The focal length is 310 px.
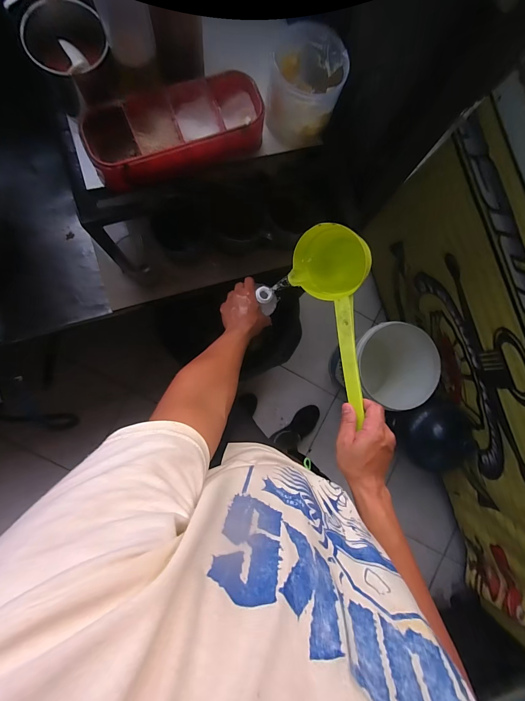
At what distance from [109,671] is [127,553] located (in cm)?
4.5

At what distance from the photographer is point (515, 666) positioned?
3.713 feet

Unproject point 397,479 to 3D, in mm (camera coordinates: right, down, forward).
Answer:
(683, 650, 1554)

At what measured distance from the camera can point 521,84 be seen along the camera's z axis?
68.3 centimetres

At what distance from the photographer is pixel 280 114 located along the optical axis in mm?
549

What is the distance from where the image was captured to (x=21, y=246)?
2.383 ft

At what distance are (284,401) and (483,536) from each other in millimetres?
1005

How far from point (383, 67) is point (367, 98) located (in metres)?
0.059

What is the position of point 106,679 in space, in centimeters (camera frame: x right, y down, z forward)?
(-5.8, 12.2, 11.4)

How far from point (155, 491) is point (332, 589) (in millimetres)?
149

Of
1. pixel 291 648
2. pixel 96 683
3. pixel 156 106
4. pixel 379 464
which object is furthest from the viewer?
pixel 156 106

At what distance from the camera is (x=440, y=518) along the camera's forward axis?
1.504 m

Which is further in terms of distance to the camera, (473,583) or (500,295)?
(473,583)

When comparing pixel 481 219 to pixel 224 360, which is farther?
pixel 481 219

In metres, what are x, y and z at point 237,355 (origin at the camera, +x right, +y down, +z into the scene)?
(-0.039, 0.007, 0.494)

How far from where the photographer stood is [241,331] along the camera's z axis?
0.538m

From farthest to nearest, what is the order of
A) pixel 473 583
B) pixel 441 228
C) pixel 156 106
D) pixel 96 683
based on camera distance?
pixel 473 583
pixel 441 228
pixel 156 106
pixel 96 683

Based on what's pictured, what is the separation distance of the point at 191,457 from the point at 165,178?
22.50 inches

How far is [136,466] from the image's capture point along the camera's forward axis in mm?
221

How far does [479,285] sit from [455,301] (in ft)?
0.390

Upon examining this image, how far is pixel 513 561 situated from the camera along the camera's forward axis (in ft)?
3.818

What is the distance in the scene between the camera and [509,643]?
4.019ft

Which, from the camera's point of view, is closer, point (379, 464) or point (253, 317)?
point (379, 464)
